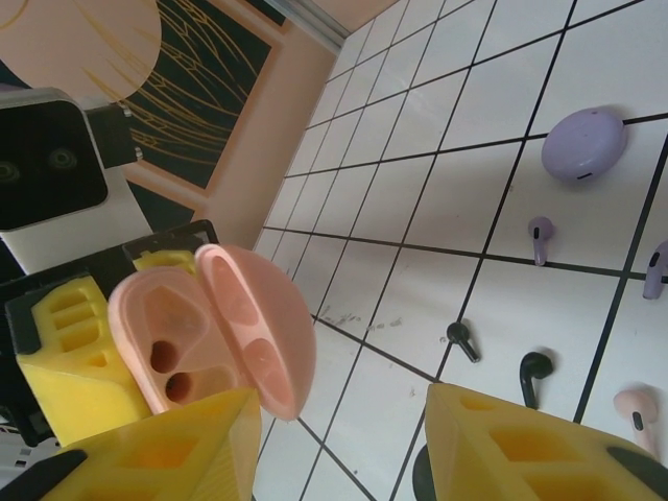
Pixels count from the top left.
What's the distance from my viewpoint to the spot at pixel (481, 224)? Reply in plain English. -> The spot at pixel (481, 224) is at a depth of 32.4 centimeters.
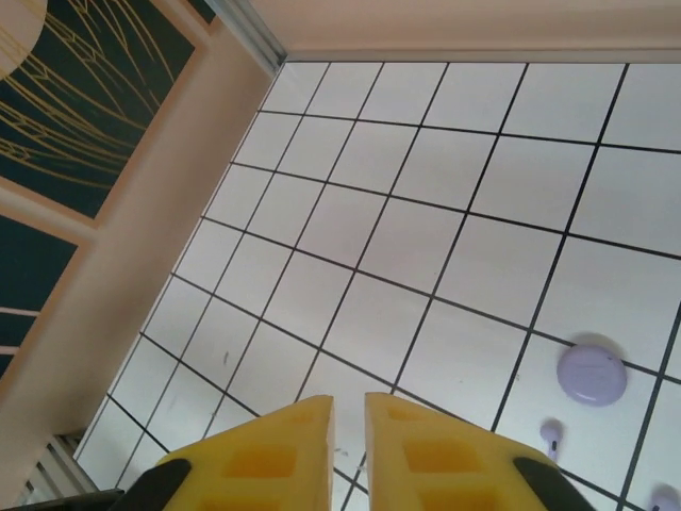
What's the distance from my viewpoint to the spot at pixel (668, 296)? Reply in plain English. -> The spot at pixel (668, 296) is at a depth of 34.4 centimeters.
